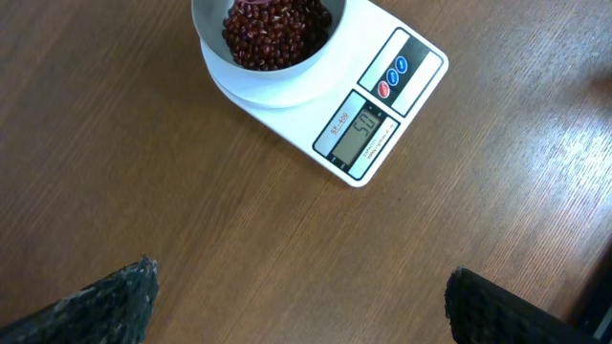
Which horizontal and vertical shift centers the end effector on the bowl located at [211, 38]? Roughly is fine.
Left: 8 centimetres, then up: 6 centimetres
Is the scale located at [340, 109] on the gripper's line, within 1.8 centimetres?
No
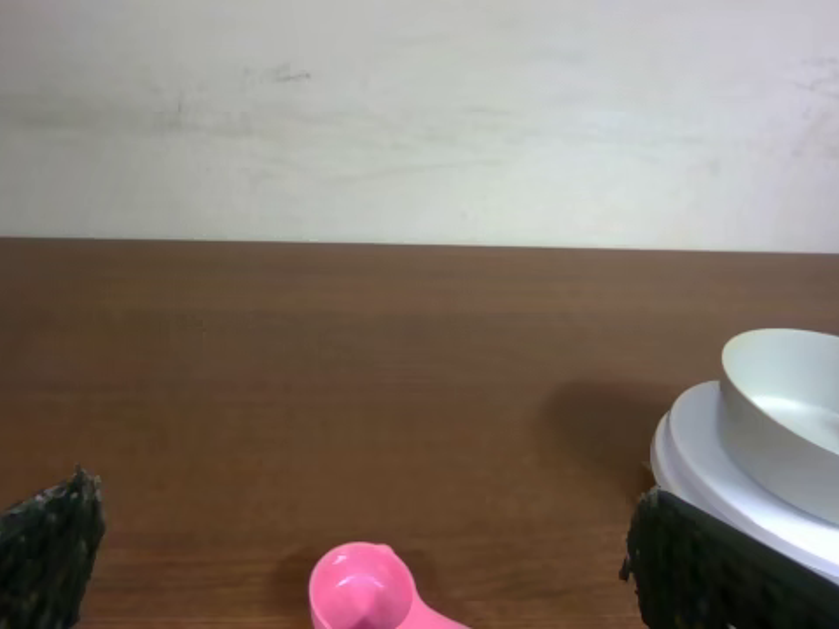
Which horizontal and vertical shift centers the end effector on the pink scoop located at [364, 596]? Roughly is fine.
Left: 0 centimetres, then down: 16 centimetres
